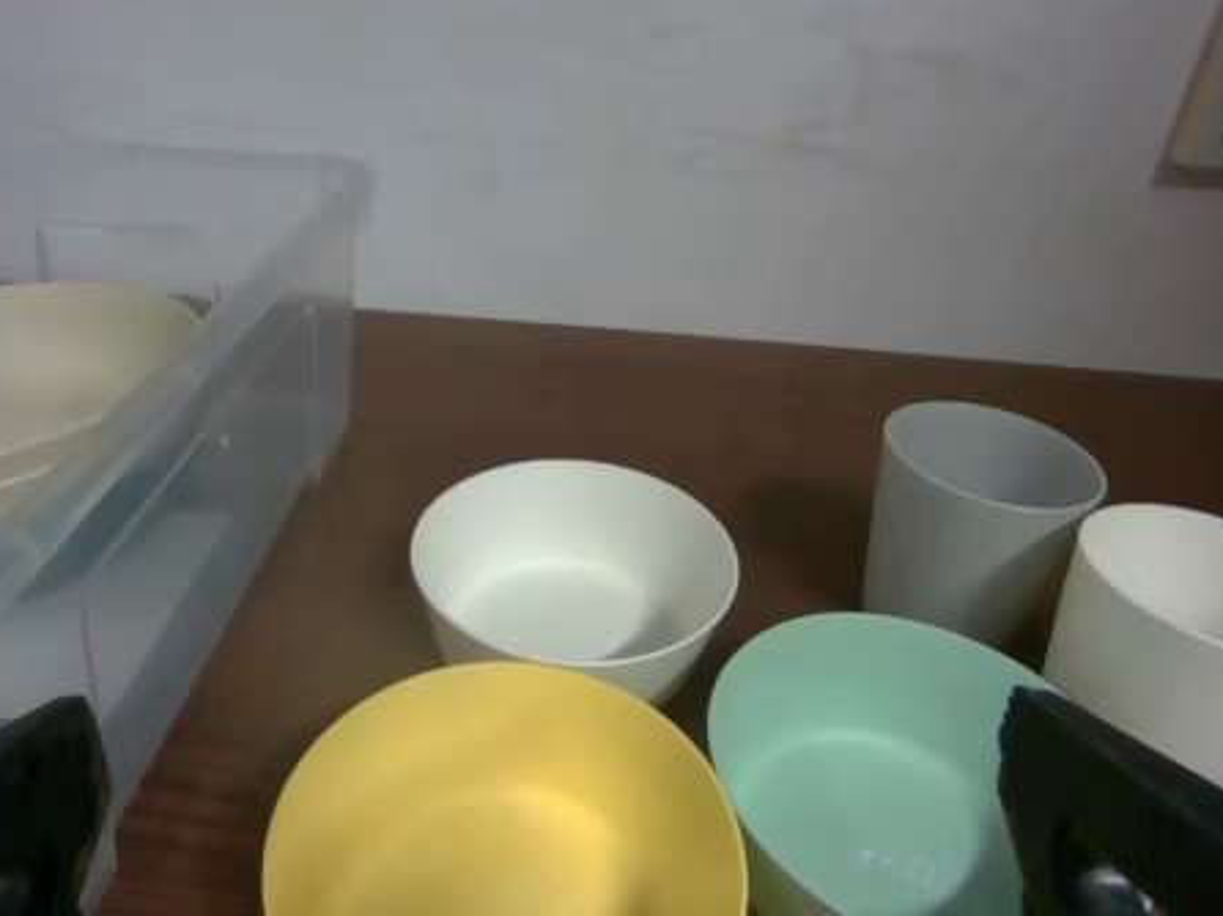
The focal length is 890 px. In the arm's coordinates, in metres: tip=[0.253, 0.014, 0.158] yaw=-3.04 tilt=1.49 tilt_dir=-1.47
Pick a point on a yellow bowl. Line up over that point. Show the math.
Yellow bowl: pixel (500, 793)
Going straight down, the gripper lands: below the picture
Gap right in the picture ≈ -0.003 m
Gap up in the picture ≈ 0.121 m
Picture right, in the arm's axes = (cos(yaw), sin(yaw)) = (cos(-3.04), sin(-3.04)) = (-0.995, -0.101)
Picture up, in the arm's axes = (-sin(yaw), cos(yaw)) = (0.101, -0.995)
Move = gap right · picture right + gap up · picture up = -0.003 · (-0.995, -0.101) + 0.121 · (0.101, -0.995) = (0.015, -0.120) m
New position = tip + move = (0.253, 0.014) + (0.015, -0.120) = (0.268, -0.106) m
Distance to move = √(0.015² + (-0.120)²) = 0.121 m
Lined up before the move (within 0.02 m)? 0.121 ≥ 0.02, so no
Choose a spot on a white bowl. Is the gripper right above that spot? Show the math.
White bowl: pixel (574, 558)
Going straight down, the gripper lands: below the picture
Gap right in the picture ≈ 0.024 m
Gap up in the picture ≈ 0.239 m
Picture right, in the arm's axes = (cos(yaw), sin(yaw)) = (cos(-3.04), sin(-3.04)) = (-0.995, -0.101)
Picture up, in the arm's axes = (-sin(yaw), cos(yaw)) = (0.101, -0.995)
Move = gap right · picture right + gap up · picture up = 0.024 · (-0.995, -0.101) + 0.239 · (0.101, -0.995) = (0.000, -0.240) m
New position = tip + move = (0.253, 0.014) + (0.000, -0.240) = (0.253, -0.226) m
Distance to move = √(0.000² + (-0.240)²) = 0.240 m
Lined up (within 0.02 m)? 0.240 ≥ 0.02, so no
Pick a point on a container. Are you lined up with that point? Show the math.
Container: pixel (80, 604)
Going straight down, the gripper lands: below the picture
Gap right in the picture ≈ -0.106 m
Gap up in the picture ≈ 0.099 m
Picture right, in the arm's axes = (cos(yaw), sin(yaw)) = (cos(-3.04), sin(-3.04)) = (-0.995, -0.101)
Picture up, in the arm's axes = (-sin(yaw), cos(yaw)) = (0.101, -0.995)
Move = gap right · picture right + gap up · picture up = -0.106 · (-0.995, -0.101) + 0.099 · (0.101, -0.995) = (0.115, -0.088) m
New position = tip + move = (0.253, 0.014) + (0.115, -0.088) = (0.368, -0.074) m
Distance to move = √(0.115² + (-0.088)²) = 0.145 m
Lined up (within 0.02 m)? 0.145 ≥ 0.02, so no
